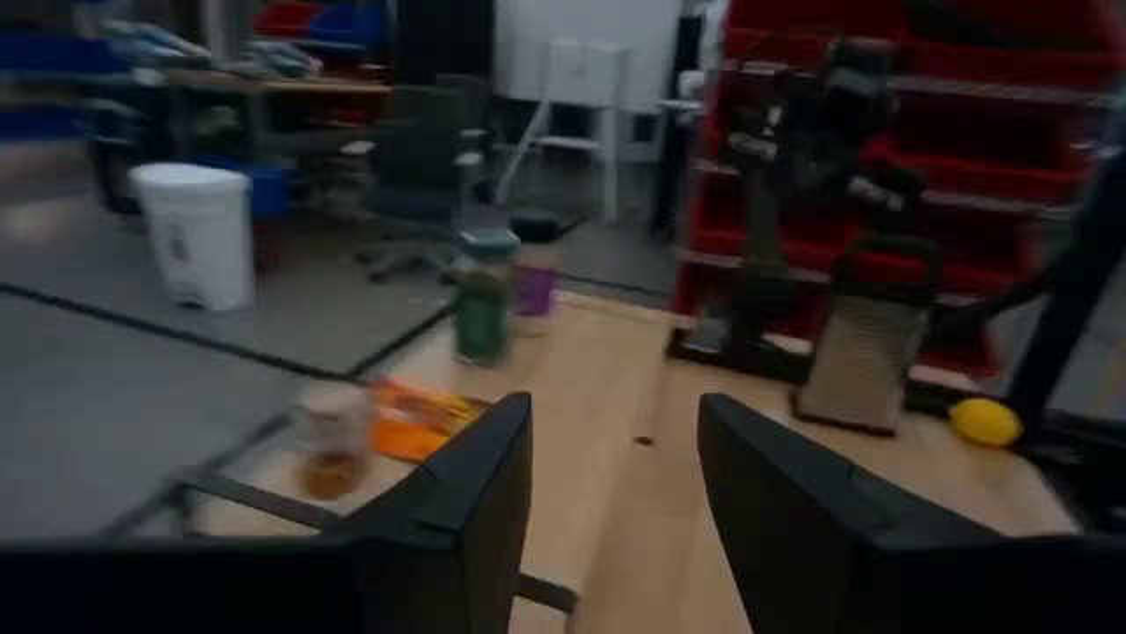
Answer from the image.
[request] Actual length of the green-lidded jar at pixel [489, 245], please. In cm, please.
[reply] 11.1
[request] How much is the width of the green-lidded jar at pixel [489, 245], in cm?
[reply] 4.2
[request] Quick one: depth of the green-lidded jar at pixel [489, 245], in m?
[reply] 0.444
